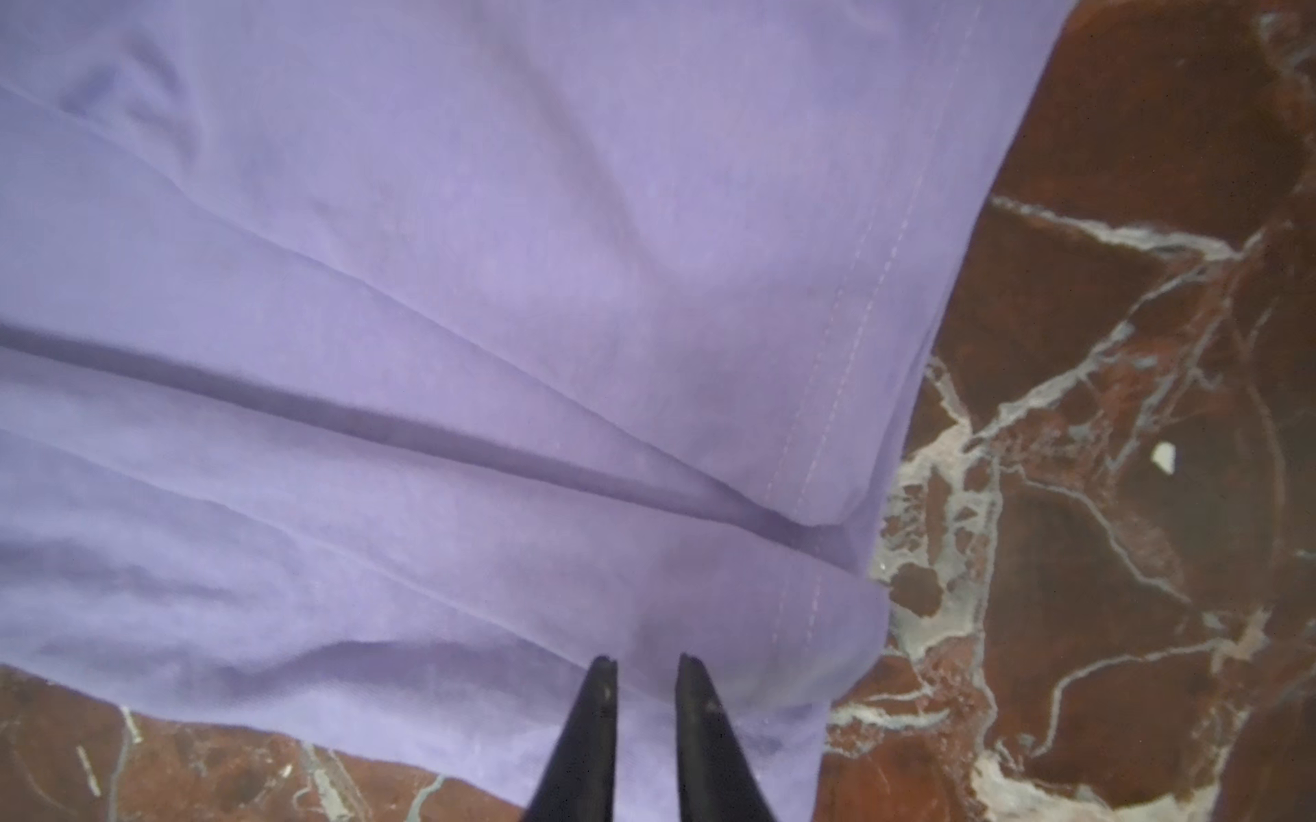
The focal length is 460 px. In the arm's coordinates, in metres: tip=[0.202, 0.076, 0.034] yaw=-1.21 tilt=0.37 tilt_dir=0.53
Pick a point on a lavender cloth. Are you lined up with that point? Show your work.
Lavender cloth: at (473, 298)
Where the gripper would land: (640, 634)
Error right in the picture: about -0.038 m
Error up in the picture: about 0.074 m
Picture right, in the arm's axes = (cos(yaw), sin(yaw)) = (cos(-1.21), sin(-1.21)) = (0.353, -0.936)
Picture up, in the arm's axes = (-sin(yaw), cos(yaw)) = (0.936, 0.353)
Move = error right * picture right + error up * picture up = -0.038 * (0.353, -0.936) + 0.074 * (0.936, 0.353) = (0.056, 0.062) m
New position = tip + move = (0.202, 0.076) + (0.056, 0.062) = (0.258, 0.138) m
Length of the move = sqrt(0.056^2 + 0.062^2) = 0.084 m
Lined up (within 0.02 m)? 0.084 >= 0.02, so no
